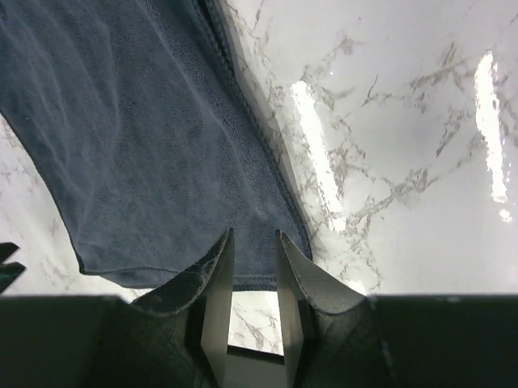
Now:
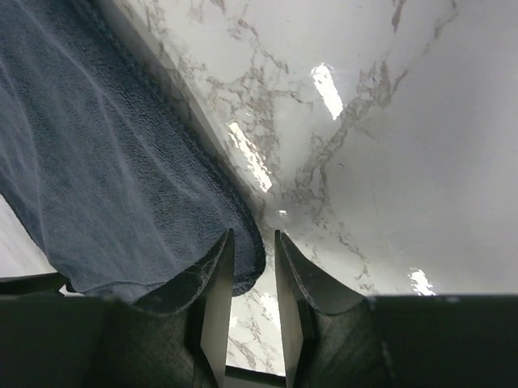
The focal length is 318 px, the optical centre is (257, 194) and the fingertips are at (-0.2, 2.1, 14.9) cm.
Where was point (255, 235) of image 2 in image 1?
[308, 251]
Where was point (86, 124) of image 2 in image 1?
[179, 145]
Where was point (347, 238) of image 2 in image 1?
[372, 262]
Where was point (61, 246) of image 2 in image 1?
[99, 230]
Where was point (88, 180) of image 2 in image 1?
[159, 184]
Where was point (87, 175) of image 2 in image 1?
[159, 180]
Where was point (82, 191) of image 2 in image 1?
[146, 190]
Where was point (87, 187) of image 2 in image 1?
[153, 188]
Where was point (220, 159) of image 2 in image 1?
[294, 196]
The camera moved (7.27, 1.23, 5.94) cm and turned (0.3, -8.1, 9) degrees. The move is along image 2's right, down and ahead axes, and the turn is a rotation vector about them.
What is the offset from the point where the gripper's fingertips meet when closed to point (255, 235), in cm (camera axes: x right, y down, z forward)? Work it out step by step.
Same point in image 1: (308, 251)
Lens distortion: small
With the camera's turn undone = (308, 251) rotated by (-0.3, 8.1, -9) degrees = (364, 242)
Parallax in x = 364 − 255 = 109 px
Pixels from centre = 364 − 257 = 107 px
Depth = (focal length × move right − pixels from centre × move ahead) ÷ parallax = (318 × 7.27 − 107 × 5.94) ÷ 109 = (2311.86 − 635.58) ÷ 109 = 1676.28 ÷ 109 = 15.4 cm
Right of the camera = (x − centre x) × depth ÷ focal length = (255 − 257) × 15.4 ÷ 318 = -0.1 cm
Down from the camera = (y − centre y) × depth ÷ focal length = (235 − 194) × 15.4 ÷ 318 = 2.0 cm
From the fingertips = (right, down, depth) − fingertips = (-0.1, 2.0, 15.4) − (-0.2, 2.1, 14.9) = (0.1, -0.1, 0.5) cm
Would closing now pinch that exact spot? yes
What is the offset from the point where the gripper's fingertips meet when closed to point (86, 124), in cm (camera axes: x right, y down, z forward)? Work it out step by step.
Same point in image 1: (179, 145)
Lens distortion: small
With the camera's turn undone = (179, 145) rotated by (-0.3, 8.1, -9) degrees = (219, 157)
Parallax in x = 219 − 86 = 133 px
Pixels from centre = 219 − 257 = -38 px
Depth = (focal length × move right − pixels from centre × move ahead) ÷ parallax = (318 × 7.27 − (-38) × 5.94) ÷ 133 = (2311.86 − (-225.72)) ÷ 133 = 2537.58 ÷ 133 = 19.1 cm
Right of the camera ≈ -10.4 cm
Down from the camera ≈ -4.3 cm
From the fingertips = (right, down, depth) − fingertips = (-10.4, -4.3, 19.1) − (-0.2, 2.1, 14.9) = (-10.2, -6.4, 4.2) cm
Would closing now pinch that exact spot? no
